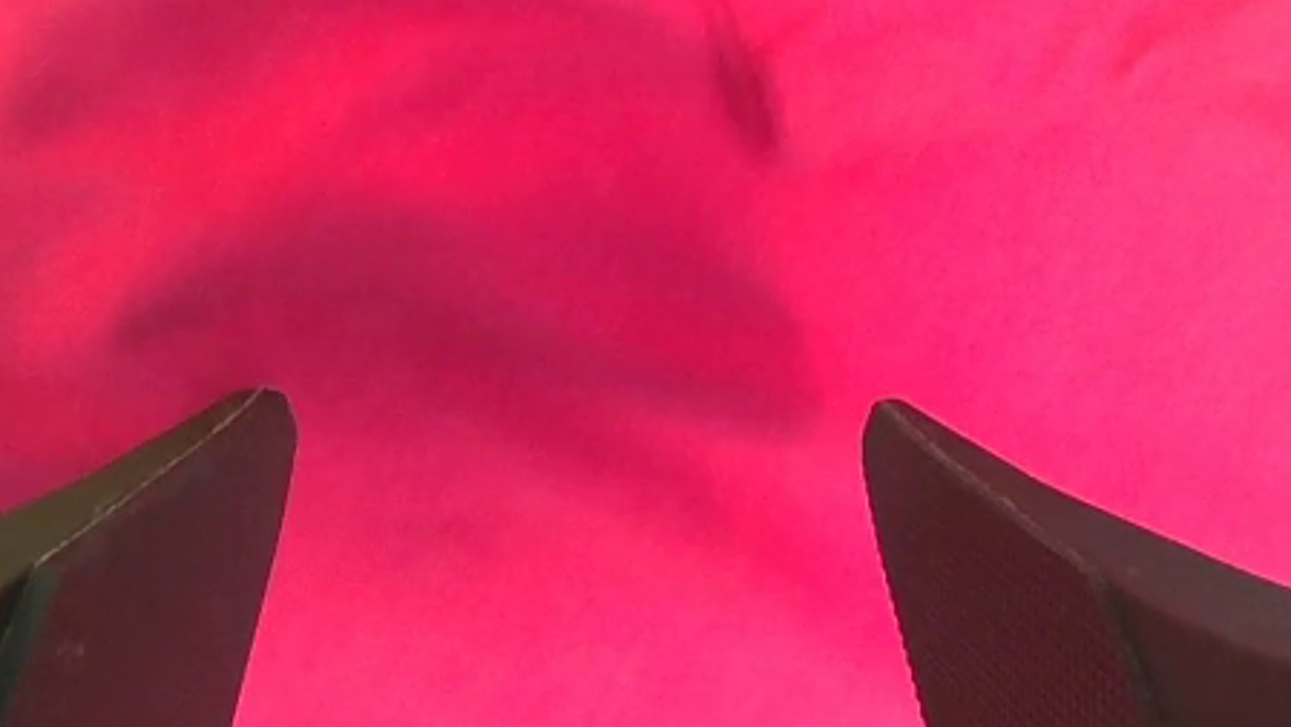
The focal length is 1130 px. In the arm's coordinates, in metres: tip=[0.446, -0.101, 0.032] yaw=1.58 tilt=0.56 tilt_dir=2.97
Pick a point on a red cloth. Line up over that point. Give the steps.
Red cloth: pixel (596, 38)
Going straight down, the gripper lands at: (558, 380)
Offset right in the picture: about 0.005 m
Offset up in the picture: about 0.049 m
Picture right, in the arm's axes = (cos(yaw), sin(yaw)) = (cos(1.58), sin(1.58)) = (-0.009, 1.000)
Picture up, in the arm's axes = (-sin(yaw), cos(yaw)) = (-1.000, -0.009)
Move = offset right * picture right + offset up * picture up = 0.005 * (-0.009, 1.000) + 0.049 * (-1.000, -0.009) = (-0.049, 0.005) m
Goal = tip + move = (0.446, -0.101) + (-0.049, 0.005) = (0.397, -0.096) m
Length of the move = sqrt((-0.049)^2 + 0.005^2) = 0.049 m
Lined up already (within 0.02 m)? 0.049 >= 0.02, so no
